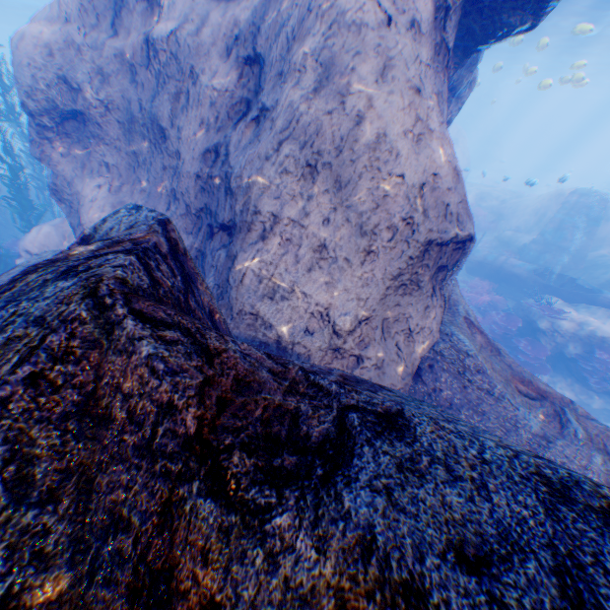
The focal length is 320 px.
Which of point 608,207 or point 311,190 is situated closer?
point 311,190

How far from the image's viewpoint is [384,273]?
4623 mm

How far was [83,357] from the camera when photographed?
141 cm

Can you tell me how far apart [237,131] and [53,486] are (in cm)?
563

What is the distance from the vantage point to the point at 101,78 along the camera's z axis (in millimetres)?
6729

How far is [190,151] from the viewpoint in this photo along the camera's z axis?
6160 mm

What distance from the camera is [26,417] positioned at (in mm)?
1240

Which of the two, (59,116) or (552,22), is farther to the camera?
(552,22)

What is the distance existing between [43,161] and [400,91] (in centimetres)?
805

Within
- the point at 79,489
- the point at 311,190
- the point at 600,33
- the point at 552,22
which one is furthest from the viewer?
the point at 600,33

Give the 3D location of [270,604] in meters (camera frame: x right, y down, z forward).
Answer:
(-0.11, 0.99, 1.05)

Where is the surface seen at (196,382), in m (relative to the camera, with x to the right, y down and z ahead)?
(-0.52, 0.37, 1.51)

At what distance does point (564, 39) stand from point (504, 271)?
25.2m

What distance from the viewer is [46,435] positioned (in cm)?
127

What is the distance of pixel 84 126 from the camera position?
23.7 feet

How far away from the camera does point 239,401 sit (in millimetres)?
1668

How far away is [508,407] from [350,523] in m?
4.56

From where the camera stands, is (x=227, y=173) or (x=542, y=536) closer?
(x=542, y=536)

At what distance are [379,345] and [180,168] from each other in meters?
5.18

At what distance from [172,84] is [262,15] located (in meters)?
2.11

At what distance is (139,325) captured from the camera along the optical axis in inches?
59.4

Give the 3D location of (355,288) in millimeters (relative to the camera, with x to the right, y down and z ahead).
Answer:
(721, -243, 4521)

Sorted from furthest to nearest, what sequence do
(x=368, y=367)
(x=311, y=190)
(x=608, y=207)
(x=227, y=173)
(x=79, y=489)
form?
(x=608, y=207) > (x=227, y=173) > (x=368, y=367) > (x=311, y=190) > (x=79, y=489)
